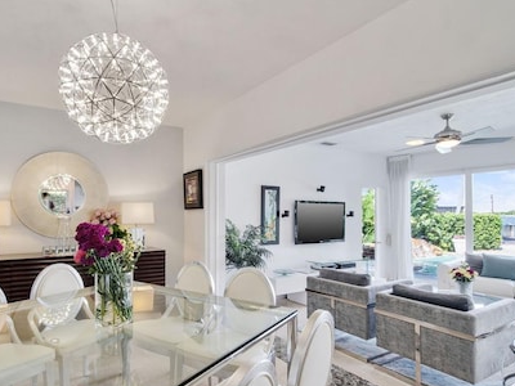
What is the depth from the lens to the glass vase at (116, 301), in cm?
193.2
